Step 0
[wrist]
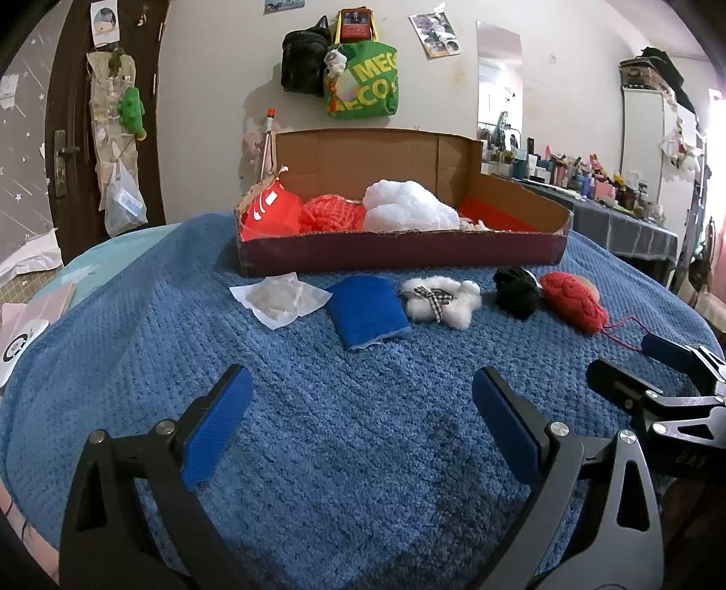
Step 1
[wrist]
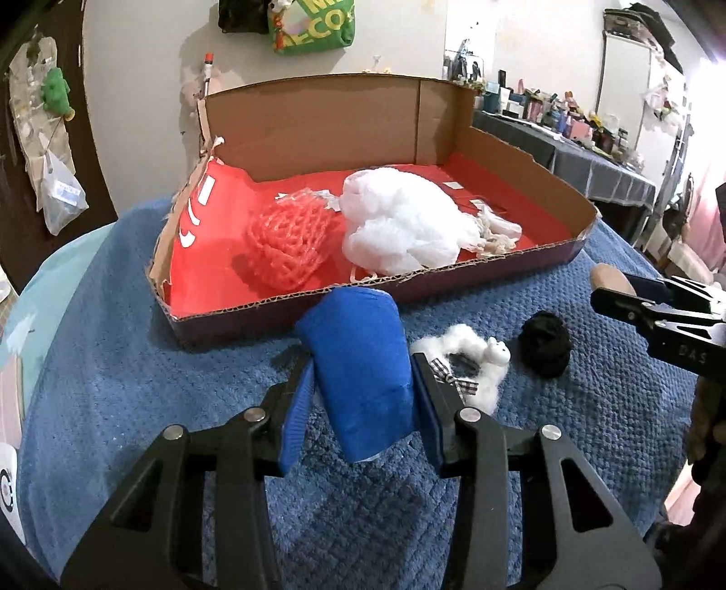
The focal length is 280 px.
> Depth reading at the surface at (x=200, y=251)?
0.193 m
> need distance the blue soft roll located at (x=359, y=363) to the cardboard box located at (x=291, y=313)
0.064 m
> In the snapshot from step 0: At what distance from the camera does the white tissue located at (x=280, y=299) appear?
0.200 m
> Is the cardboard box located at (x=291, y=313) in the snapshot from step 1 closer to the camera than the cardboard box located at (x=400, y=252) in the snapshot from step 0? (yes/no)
yes
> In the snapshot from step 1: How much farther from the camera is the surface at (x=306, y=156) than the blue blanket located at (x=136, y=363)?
0.194 m
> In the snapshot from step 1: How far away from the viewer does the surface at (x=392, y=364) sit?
0.102 m
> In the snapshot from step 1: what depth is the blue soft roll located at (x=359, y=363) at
0.104 m
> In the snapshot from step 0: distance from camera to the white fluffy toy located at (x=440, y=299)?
0.188 m
